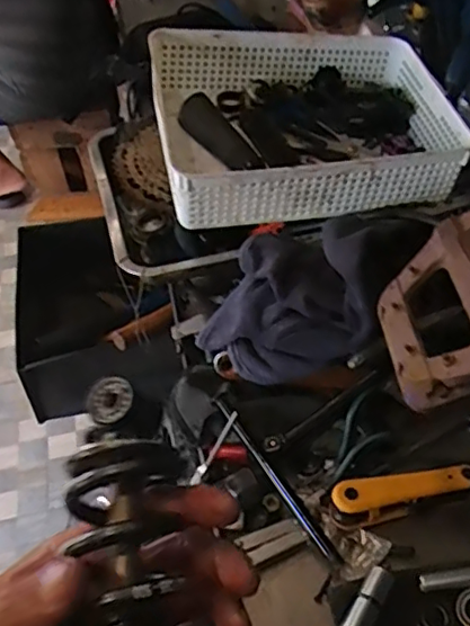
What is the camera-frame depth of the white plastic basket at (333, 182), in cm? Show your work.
Edges: (162, 155), (469, 129)
True size parallel to the image plane ≈ 35.2 cm
Size in the image = sqrt((469 - 162)^2 + (155 - 129)^2) = 308 px
Focal length ≈ 640 px
Depth = focal length * true size / size in the image = 640 * 35.2 / 308 = 73.1 cm
